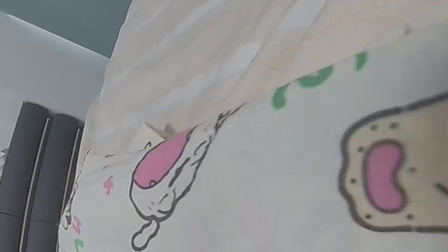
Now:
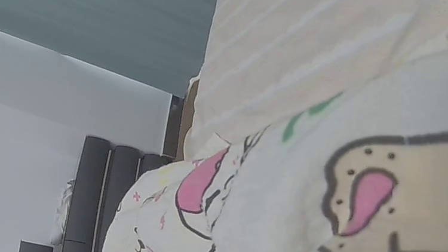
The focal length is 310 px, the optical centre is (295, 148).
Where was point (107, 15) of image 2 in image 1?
out of view
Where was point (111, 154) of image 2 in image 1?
[48, 122]
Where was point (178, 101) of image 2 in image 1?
hidden
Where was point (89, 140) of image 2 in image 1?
[26, 106]
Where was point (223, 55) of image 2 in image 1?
[140, 8]
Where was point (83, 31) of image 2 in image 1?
out of view
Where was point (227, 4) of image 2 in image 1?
out of view
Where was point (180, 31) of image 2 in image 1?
out of view
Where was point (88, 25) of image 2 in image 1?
out of view
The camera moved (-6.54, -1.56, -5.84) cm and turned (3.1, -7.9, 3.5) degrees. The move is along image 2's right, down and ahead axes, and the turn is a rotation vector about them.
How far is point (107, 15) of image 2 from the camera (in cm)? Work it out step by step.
In image 1: out of view, so can't triangulate
Depth by eye ~ 142.6 cm
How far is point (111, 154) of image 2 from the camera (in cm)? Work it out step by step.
In image 1: (48, 122)
Lens distortion: too large to triangulate
Depth by eye ~ 159.3 cm
